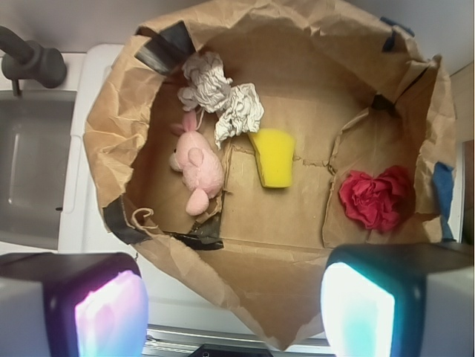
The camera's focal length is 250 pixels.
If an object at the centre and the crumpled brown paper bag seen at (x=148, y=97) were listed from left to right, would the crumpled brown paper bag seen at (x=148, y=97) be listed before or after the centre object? before
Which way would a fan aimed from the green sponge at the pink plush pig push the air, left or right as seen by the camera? left
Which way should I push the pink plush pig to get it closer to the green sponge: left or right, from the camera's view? right
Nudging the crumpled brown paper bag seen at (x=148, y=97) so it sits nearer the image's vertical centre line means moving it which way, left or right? right
